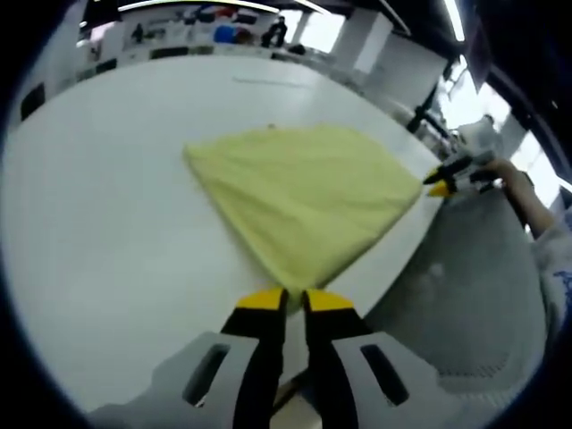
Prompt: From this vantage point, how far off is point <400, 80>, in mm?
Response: 3250

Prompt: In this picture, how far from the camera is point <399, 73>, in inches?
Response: 125.2

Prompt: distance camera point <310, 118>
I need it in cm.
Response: 37.0

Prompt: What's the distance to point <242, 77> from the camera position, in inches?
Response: 18.4

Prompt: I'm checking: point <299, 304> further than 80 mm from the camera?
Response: yes

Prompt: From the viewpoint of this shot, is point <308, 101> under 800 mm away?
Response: yes

